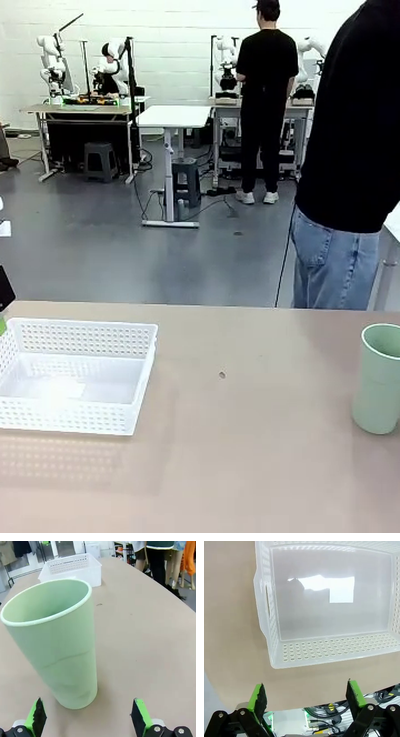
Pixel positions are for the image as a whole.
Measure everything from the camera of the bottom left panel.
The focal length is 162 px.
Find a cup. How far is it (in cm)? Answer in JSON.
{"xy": [54, 650], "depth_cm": 12.9}
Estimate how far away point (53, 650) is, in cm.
12.9
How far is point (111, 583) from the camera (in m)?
0.525
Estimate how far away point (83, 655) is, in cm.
15.0
